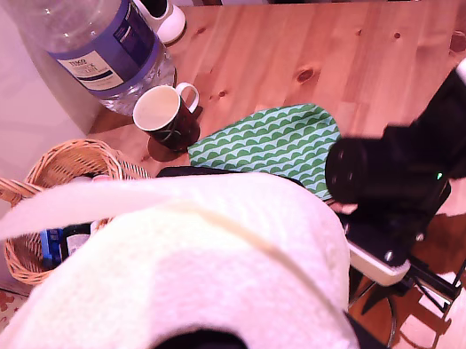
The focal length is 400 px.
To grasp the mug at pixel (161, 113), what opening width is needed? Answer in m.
0.091 metres
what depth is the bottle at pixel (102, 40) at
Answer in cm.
58.5 centimetres
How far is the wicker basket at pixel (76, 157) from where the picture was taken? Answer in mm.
624 millimetres
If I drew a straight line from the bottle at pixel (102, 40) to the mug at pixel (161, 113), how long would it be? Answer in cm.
12.7 centimetres
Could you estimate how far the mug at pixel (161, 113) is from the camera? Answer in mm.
643 millimetres
